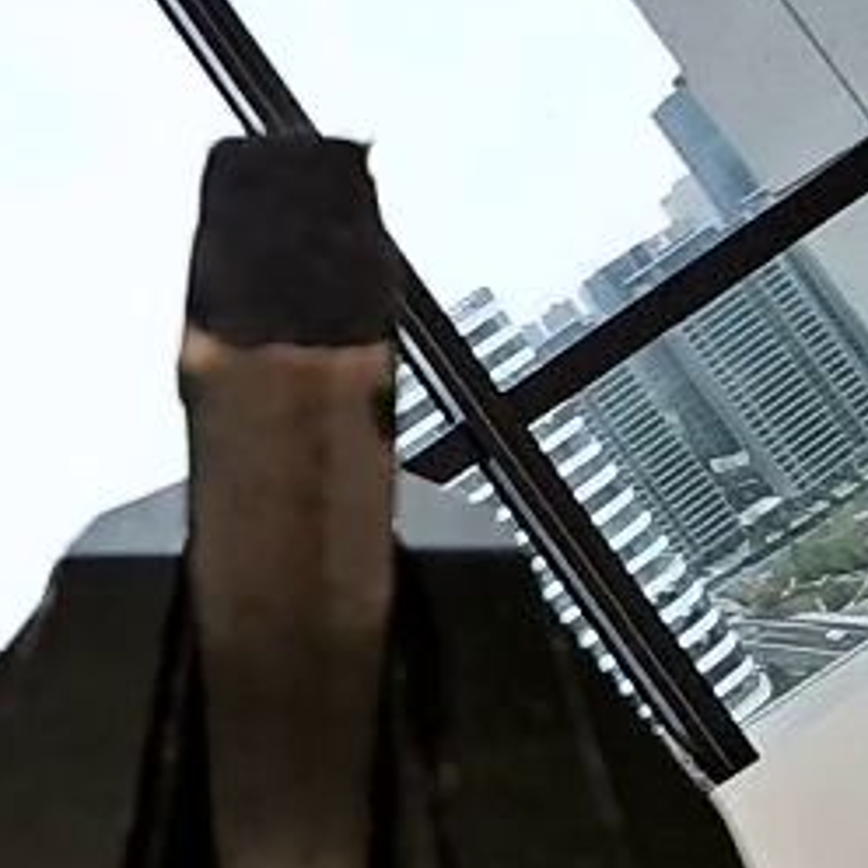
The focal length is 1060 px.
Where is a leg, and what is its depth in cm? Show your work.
Position in the image: (288, 796)
Edges: (200, 672), (382, 675)
Size in pixels = √((382 - 200)² + (675 - 672)²) = 182 px
Real size ≈ 1.3 cm
Depth = focal length × real size / size in pixels = 1060 × 1.3 / 182 = 7.6 cm
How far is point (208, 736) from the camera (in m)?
0.078
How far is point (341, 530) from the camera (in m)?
0.071
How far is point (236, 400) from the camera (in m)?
0.066
